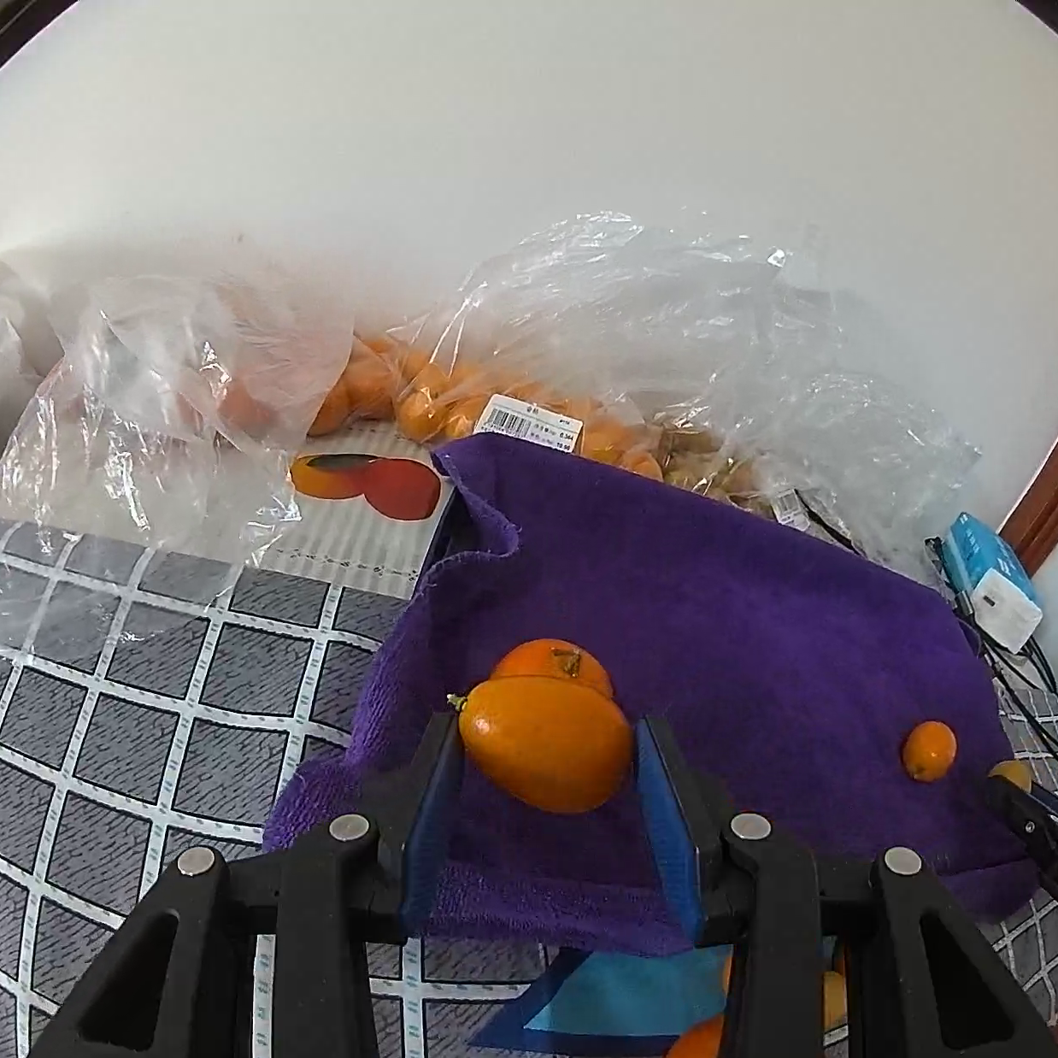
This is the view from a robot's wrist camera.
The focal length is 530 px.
Operator: Jaw opening for the oval orange fruit @ (544, 738), in inches?
Robot: Around 1.5 in.
